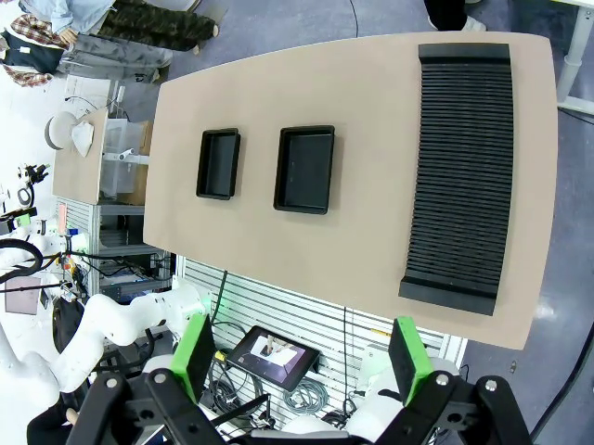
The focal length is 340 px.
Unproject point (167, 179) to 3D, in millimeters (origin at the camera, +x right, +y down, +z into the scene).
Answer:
(-431, -171, 1045)

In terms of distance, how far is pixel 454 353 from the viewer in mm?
684

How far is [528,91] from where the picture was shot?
46.0 cm

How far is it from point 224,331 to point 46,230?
2.109 metres

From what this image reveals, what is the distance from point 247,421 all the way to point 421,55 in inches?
47.07

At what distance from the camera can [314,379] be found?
90.4 centimetres

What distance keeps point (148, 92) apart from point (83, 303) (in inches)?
76.96

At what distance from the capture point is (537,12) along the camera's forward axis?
85.7 cm

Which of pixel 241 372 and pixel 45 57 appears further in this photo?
pixel 45 57

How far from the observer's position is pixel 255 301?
1023 millimetres

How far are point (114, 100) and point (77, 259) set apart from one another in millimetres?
2027

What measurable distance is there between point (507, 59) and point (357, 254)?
1.606ft

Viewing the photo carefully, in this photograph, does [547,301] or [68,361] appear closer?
[68,361]

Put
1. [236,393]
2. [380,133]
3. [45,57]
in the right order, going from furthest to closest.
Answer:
[45,57], [236,393], [380,133]

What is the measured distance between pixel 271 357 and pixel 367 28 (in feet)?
5.424

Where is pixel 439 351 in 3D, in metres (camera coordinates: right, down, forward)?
(0.340, 0.289, 0.704)

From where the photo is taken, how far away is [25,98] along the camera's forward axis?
7.527ft

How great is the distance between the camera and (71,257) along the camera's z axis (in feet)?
6.149

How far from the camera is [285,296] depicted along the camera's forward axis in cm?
95.3

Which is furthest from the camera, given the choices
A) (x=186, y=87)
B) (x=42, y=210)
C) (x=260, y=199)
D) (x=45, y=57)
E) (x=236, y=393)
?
(x=42, y=210)

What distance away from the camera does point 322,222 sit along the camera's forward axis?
0.723 m

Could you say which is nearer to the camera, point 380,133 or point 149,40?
point 380,133

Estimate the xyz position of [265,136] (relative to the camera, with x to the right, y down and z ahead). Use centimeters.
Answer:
(-7.7, -23.5, 80.7)
